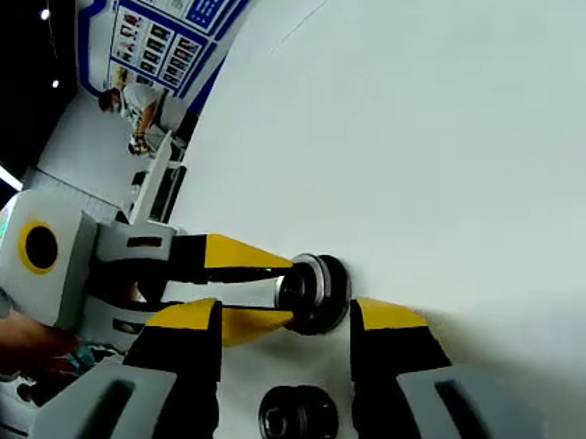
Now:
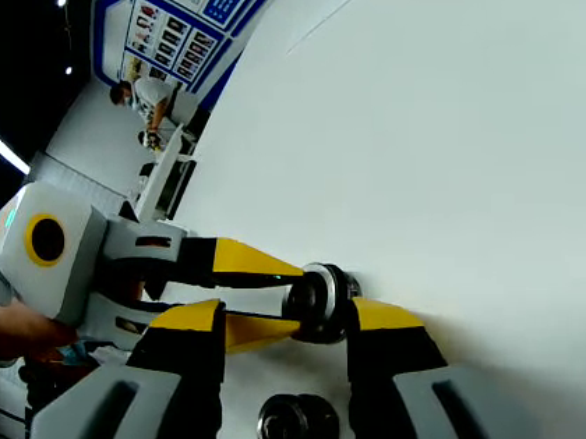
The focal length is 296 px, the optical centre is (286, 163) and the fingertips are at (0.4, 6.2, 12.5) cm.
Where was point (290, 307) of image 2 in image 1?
[282, 298]
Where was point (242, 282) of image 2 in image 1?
[233, 276]
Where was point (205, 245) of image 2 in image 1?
[196, 242]
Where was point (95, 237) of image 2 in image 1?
[87, 241]
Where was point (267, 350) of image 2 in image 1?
[262, 342]
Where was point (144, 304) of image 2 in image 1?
[139, 304]
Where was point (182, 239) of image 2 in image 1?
[172, 237]
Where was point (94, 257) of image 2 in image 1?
[87, 261]
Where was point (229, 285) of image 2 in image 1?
[221, 280]
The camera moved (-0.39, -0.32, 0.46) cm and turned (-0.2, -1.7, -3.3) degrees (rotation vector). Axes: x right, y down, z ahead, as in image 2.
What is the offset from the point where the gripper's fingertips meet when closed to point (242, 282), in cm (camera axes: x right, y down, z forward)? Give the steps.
Same point in image 1: (233, 276)
Lens distortion: small
Corrected for the turn = (233, 276) rotated by (0.2, 1.7, 3.3) degrees = (236, 271)
Shift in y = 271 - 282 = -11 px
Pixels from centre = 271 - 163 = 108 px
Depth = (focal length × move down - pixels from centre × move ahead) / shift = (296 × (-0.32) - 108 × 0.46) / (-11) = (-94.72 - 49.68) / (-11) = -144.4 / (-11) = 13.1 cm
Right of the camera ≈ -2.1 cm
Down from the camera ≈ 5.6 cm
From the fingertips = (right, down, depth) - fingertips = (-2.1, 5.6, 13.1) - (0.4, 6.2, 12.5) = (-2.5, -0.6, 0.6) cm
Between the fingers? maybe
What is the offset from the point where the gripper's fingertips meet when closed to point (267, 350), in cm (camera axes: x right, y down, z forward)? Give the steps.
Same point in image 1: (262, 342)
Lens distortion: significant, but it mostly cancels in the depth
Corrected for the turn = (262, 342) rotated by (0.2, 1.7, 3.3) degrees = (261, 339)
Shift in y = 339 - 350 = -11 px
Pixels from centre = 339 - 163 = 176 px
Depth = (focal length × move down - pixels from centre × move ahead) / shift = (296 × (-0.32) - 176 × 0.46) / (-11) = (-94.72 - 80.96) / (-11) = -175.68 / (-11) = 16.0 cm
Right of the camera ≈ -1.2 cm
Down from the camera ≈ 11.8 cm
From the fingertips = (right, down, depth) - fingertips = (-1.2, 11.8, 16.0) - (0.4, 6.2, 12.5) = (-1.6, 5.6, 3.5) cm
Between the fingers? no
